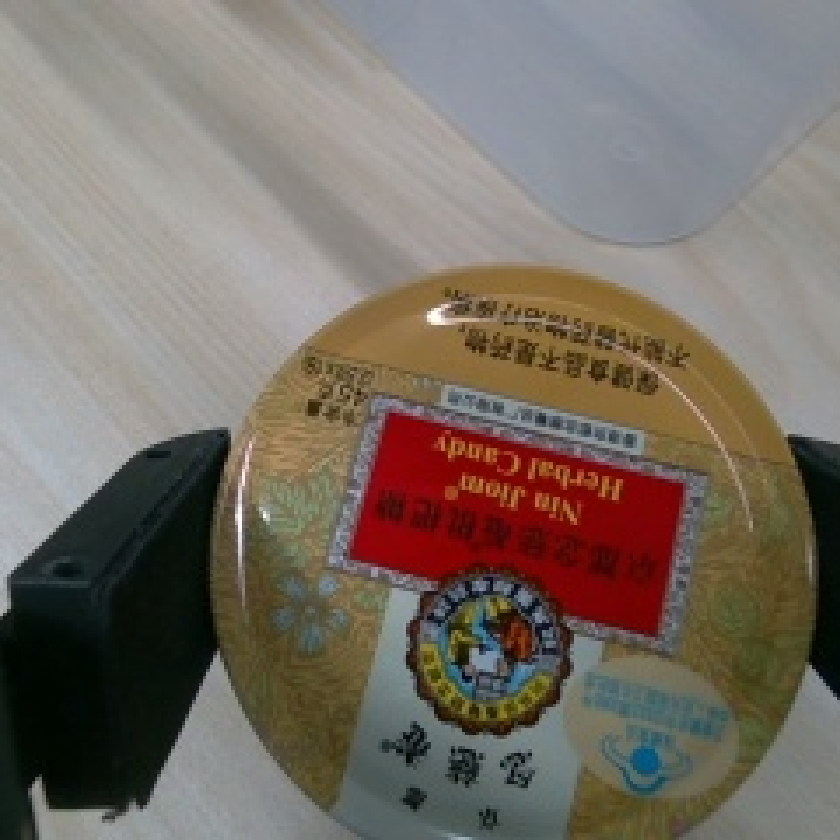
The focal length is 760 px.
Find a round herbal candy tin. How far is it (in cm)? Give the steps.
Pixel: (512, 565)
Edge pixels: (214, 555), (809, 548)
Apparent span = sqrt((809 - 214)**2 + (555 - 548)**2) = 595 px
Physical span ~ 5.9 cm
Depth = focal length * physical span / apparent span = 760 * 5.9 / 595 = 7.5 cm
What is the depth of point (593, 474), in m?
0.08
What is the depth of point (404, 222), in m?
0.18
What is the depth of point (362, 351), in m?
0.08
